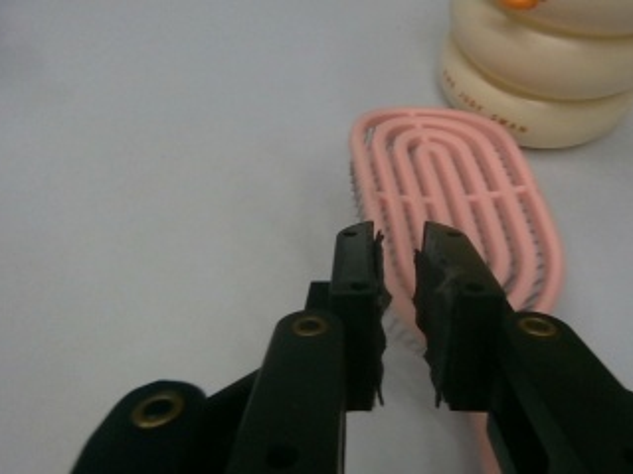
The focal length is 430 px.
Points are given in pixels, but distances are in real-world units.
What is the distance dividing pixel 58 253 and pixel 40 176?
0.05 m

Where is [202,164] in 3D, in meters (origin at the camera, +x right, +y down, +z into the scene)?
(-0.057, -0.037, 0.223)

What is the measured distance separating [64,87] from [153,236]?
12.3 centimetres

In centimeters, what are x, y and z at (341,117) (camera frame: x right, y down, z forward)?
(1.4, -6.5, 23.4)

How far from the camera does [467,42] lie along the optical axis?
0.19 metres

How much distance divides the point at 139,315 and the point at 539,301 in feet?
0.51

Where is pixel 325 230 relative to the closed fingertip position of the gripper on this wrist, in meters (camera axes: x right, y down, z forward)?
(-0.015, -0.010, 0.088)

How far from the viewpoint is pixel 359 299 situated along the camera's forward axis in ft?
0.26

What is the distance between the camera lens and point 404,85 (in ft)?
0.80

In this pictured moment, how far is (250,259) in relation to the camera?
0.637 feet

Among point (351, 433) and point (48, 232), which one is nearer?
point (351, 433)

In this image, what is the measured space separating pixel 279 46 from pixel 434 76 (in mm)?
96

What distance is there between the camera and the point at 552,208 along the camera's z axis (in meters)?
0.20

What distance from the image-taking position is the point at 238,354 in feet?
0.57

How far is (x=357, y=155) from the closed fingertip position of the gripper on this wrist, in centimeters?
7.2

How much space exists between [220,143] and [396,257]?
0.13 meters

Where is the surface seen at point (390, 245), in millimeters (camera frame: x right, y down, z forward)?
(26, 3, 148)

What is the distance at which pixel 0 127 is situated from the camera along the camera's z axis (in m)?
0.25

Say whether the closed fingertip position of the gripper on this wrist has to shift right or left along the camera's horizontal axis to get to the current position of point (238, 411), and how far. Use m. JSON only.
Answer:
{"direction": "left", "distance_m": 0.031}

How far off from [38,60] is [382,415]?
0.28 meters

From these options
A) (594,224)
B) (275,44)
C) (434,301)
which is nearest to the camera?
(434,301)

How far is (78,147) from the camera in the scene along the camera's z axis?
0.23m

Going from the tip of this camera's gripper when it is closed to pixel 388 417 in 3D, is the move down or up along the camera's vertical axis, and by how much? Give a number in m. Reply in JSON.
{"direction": "down", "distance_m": 0.060}

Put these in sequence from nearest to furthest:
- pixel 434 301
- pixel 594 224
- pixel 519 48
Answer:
pixel 434 301 → pixel 519 48 → pixel 594 224

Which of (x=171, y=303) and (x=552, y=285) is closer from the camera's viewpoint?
(x=552, y=285)

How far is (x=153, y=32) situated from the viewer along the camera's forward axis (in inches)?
11.05
